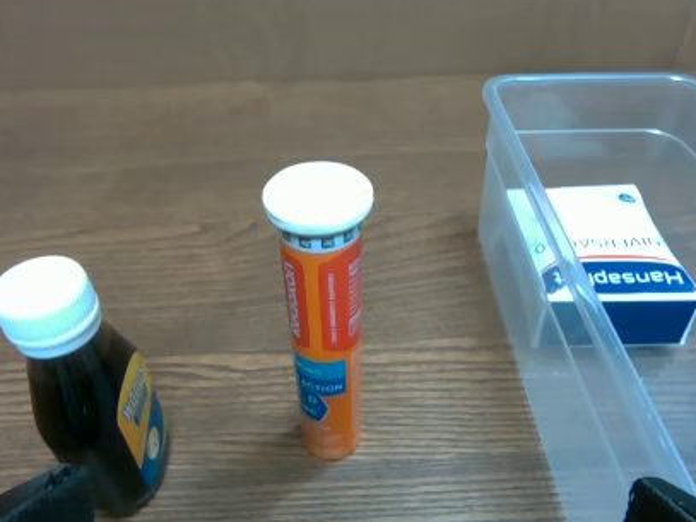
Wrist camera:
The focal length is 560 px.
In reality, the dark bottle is 1.7 inches wide.
